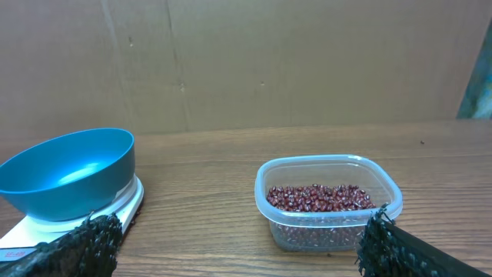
the white scale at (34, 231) camera distance: 32.2 cm
the white scale left/right from fingers: 27.3 cm left
the blue bowl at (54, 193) lateral position vs fingertips: 21.2 cm left
